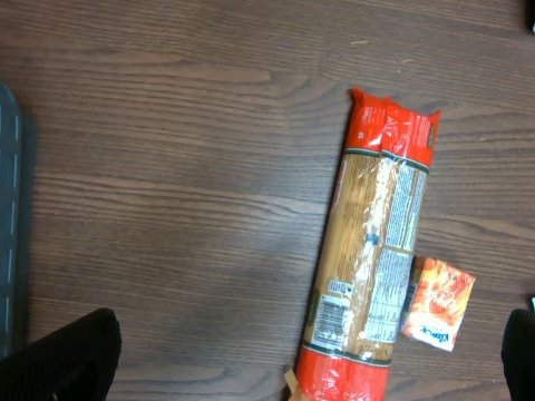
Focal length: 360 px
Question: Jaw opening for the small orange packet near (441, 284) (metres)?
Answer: 0.056

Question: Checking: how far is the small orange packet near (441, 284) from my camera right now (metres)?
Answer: 0.333

